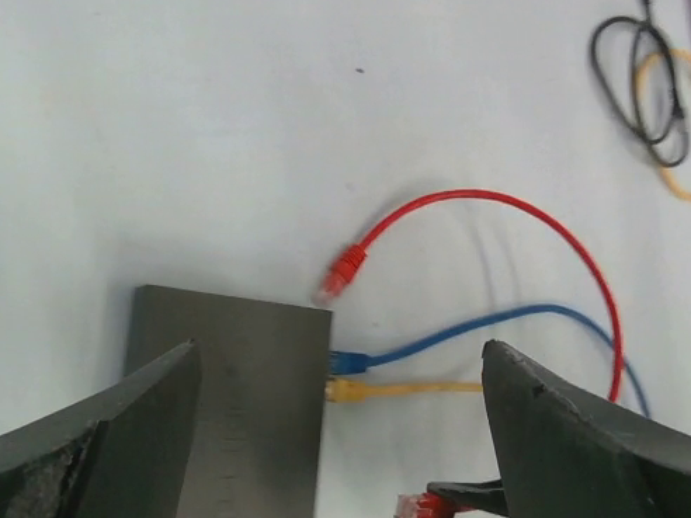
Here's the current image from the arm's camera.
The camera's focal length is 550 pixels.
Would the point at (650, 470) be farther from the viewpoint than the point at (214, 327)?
No.

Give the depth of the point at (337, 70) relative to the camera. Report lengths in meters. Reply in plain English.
It's 0.344 m away.

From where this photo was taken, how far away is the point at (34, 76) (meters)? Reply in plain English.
The camera is 0.249 m from the point at (34, 76).

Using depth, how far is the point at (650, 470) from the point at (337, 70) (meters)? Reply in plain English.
Approximately 0.315 m.

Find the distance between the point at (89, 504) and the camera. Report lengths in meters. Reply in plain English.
Estimated at 0.082 m.

